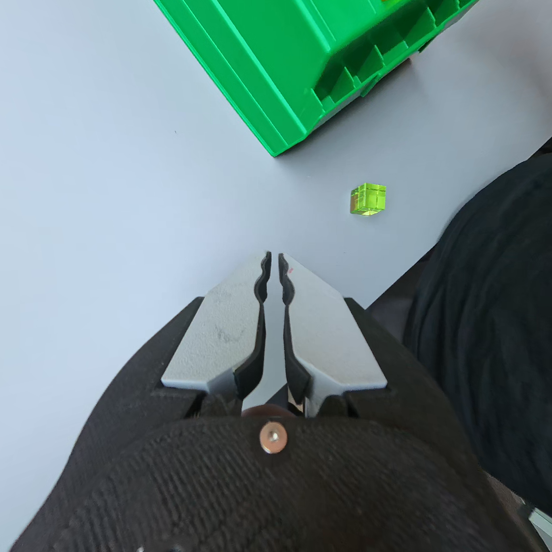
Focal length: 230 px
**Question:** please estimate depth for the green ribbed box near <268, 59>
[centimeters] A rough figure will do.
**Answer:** 16 cm, roughly.

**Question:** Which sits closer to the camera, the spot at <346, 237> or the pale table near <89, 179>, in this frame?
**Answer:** It's the pale table near <89, 179>.

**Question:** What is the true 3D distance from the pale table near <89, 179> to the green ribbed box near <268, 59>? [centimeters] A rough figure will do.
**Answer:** It comes to 16 cm.

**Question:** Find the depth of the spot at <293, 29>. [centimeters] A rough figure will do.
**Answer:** Maybe 13 cm.

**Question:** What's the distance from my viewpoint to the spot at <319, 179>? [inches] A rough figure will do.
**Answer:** 9 in.

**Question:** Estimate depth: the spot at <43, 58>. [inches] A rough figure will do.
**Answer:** Looks like 7 in.

